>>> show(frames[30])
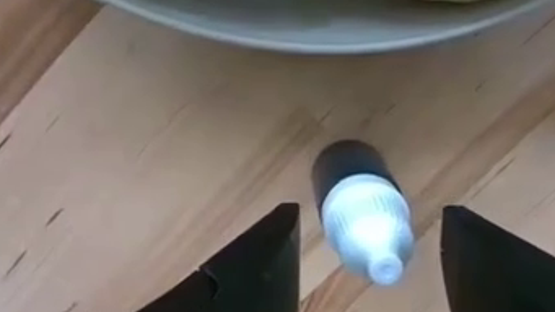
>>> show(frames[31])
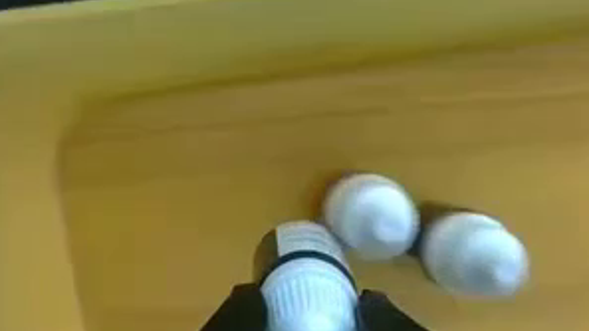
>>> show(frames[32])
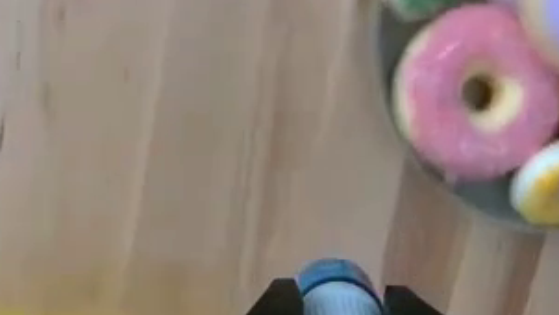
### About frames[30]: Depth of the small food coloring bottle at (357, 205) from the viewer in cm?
10.0

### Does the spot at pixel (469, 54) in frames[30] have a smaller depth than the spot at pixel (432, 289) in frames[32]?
yes

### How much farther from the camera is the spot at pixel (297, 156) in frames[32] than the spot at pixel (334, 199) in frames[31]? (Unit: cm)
16.6

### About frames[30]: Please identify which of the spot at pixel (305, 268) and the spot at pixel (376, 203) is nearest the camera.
spot at pixel (376, 203)

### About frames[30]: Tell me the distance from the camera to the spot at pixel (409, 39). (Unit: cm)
9.9

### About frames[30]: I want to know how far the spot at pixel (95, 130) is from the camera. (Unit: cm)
13.1

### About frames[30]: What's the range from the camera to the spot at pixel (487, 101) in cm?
12.9

